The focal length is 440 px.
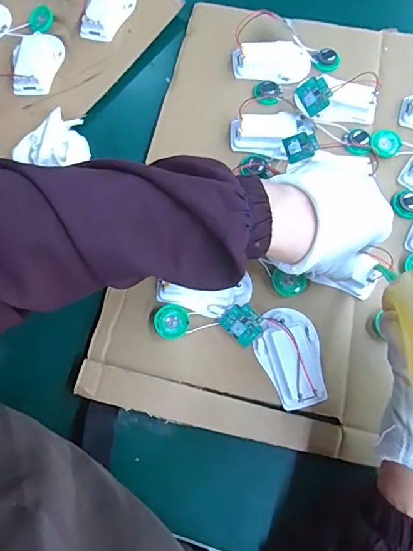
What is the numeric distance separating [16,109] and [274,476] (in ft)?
1.395

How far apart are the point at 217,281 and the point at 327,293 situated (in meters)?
0.142

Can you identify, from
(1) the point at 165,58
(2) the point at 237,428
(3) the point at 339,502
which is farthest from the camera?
(1) the point at 165,58

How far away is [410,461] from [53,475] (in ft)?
0.643

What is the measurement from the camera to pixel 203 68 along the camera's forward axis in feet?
1.502

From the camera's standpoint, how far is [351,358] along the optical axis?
1.215 feet

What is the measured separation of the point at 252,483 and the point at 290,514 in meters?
0.034

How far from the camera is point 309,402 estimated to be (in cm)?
35.2

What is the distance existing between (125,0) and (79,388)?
41.1 centimetres

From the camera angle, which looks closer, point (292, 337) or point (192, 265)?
point (192, 265)

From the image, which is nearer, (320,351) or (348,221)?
(348,221)

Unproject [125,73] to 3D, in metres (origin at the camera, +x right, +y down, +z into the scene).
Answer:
(-0.086, -0.213, 0.457)

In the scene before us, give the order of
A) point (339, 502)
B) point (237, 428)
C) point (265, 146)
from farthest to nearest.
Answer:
point (265, 146), point (237, 428), point (339, 502)

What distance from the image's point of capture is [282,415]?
34.9 centimetres

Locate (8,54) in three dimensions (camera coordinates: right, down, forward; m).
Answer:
(-0.215, -0.239, 0.466)

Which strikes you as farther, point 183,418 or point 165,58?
point 165,58

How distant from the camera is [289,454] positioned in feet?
1.137

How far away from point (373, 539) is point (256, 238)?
19.5 cm

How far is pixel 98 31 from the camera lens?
46.3cm

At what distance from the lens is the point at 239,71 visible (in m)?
0.450

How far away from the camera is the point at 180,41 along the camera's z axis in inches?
18.88

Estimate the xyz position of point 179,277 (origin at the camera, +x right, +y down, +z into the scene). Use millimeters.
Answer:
(-17, 1, 273)

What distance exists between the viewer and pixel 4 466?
22.0 cm
